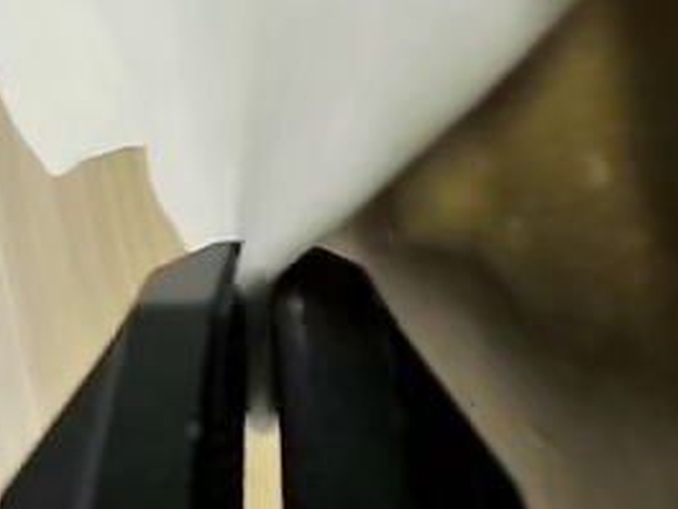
i need the depth for the spot at [500, 44]
A. 0.7 inches
B. 1.5 inches
C. 6.8 inches
D. 3.2 inches

D.

i need the depth for the spot at [313, 44]
A. 3.9 inches
B. 7.1 inches

A.

i need the depth for the spot at [559, 203]
A. 8.8 inches
B. 5.4 inches
C. 3.3 inches
D. 2.1 inches

C.

i need the depth for the spot at [625, 111]
A. 3.1 inches
B. 5.2 inches

A.

i need the depth for the spot at [413, 351]
A. 2.8 inches
B. 1.8 inches
C. 4.6 inches
D. 7.3 inches

A.

i need the depth for the spot at [420, 223]
A. 1.2 inches
B. 6.6 inches
C. 2.1 inches
D. 3.7 inches

D.

Please give distance of the spot at [541, 318] from the spot at [313, 44].
A. 3.5 inches
B. 1.7 inches

B.

What is the depth value of the spot at [541, 318]?
A. 3.5 inches
B. 2.2 inches

A.

